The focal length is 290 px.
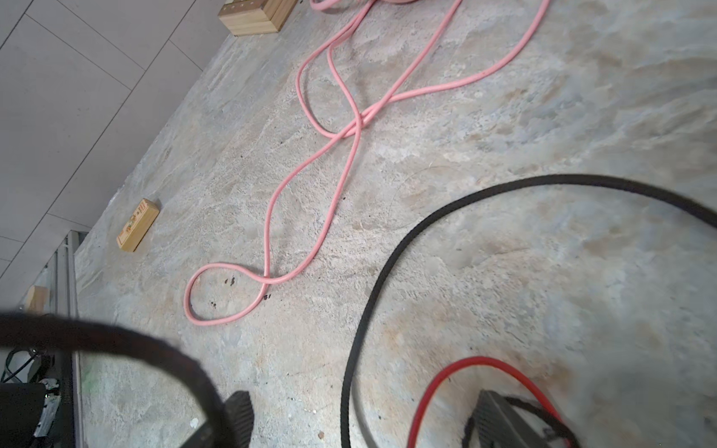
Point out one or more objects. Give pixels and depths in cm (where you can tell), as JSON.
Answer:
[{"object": "wooden chessboard", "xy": [260, 0], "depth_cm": 36.9}, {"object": "black cable", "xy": [356, 345]}]

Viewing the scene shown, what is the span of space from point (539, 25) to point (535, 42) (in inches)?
0.51

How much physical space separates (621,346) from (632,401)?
0.02m

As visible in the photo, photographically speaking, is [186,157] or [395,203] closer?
[395,203]

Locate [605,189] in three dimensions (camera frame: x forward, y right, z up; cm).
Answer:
(13.7, 11.8, 1.5)

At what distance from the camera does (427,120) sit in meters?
0.21

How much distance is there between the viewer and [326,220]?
0.21m

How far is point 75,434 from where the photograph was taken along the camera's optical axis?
10.80 inches

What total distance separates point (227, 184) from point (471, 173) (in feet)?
0.81

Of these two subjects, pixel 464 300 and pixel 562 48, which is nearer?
pixel 464 300

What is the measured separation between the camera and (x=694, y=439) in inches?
3.69

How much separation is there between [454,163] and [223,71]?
39.2 cm

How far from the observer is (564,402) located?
0.11m

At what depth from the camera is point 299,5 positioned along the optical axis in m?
0.38

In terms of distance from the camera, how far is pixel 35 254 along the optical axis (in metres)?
0.49

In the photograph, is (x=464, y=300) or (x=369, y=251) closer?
(x=464, y=300)

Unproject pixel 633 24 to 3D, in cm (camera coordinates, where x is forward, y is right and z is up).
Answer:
(16.1, 14.9, 10.0)

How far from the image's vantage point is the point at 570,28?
179 mm
